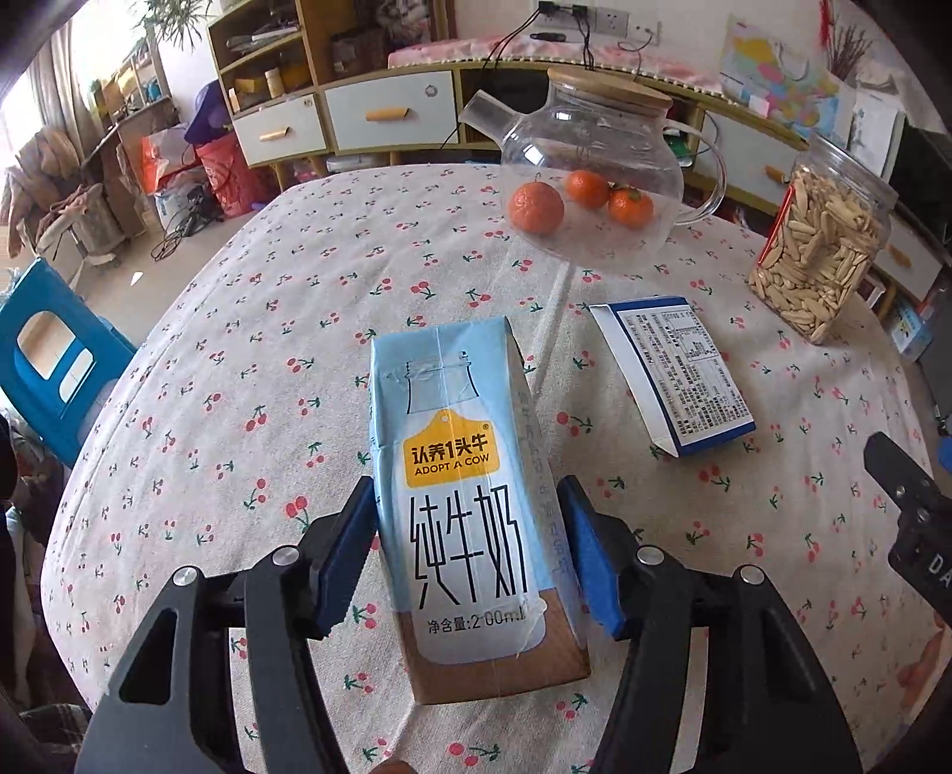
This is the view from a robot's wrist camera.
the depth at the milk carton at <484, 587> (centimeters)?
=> 8.3 cm.
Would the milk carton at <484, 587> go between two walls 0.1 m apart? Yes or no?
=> Yes.
